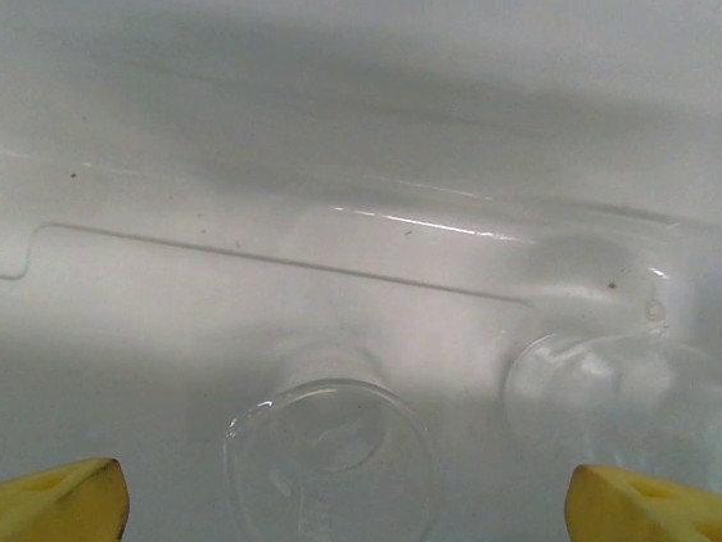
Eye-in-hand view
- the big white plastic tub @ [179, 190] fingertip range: 0.117 m
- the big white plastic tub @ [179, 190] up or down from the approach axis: up
